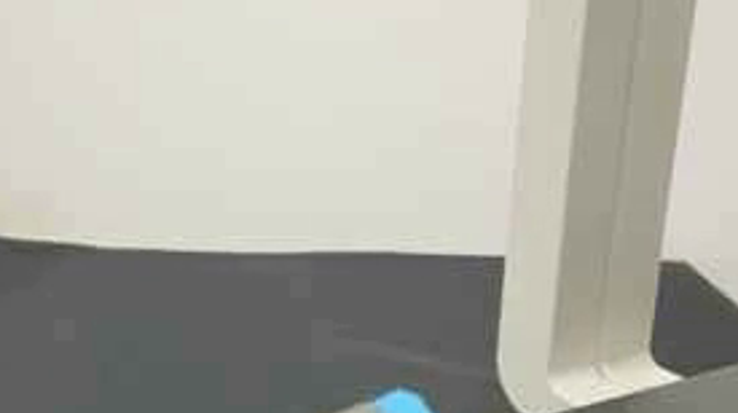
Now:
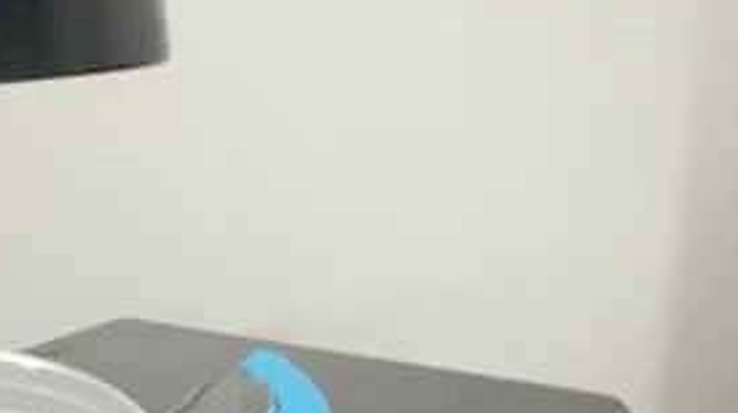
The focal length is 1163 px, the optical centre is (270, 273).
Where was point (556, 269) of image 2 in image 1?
out of view
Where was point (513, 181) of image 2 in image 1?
out of view
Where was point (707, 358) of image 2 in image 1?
out of view
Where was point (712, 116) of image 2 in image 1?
out of view
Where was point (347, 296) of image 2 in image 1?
out of view
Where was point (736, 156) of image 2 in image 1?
out of view
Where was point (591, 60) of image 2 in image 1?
out of view
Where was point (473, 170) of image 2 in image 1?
out of view
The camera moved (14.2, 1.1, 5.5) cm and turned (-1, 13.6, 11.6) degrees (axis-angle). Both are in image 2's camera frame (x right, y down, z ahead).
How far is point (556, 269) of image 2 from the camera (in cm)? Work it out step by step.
In image 1: out of view, so can't triangulate
Depth ~ 42.4 cm
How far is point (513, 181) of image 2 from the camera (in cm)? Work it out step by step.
In image 1: out of view, so can't triangulate
Depth ~ 42.2 cm
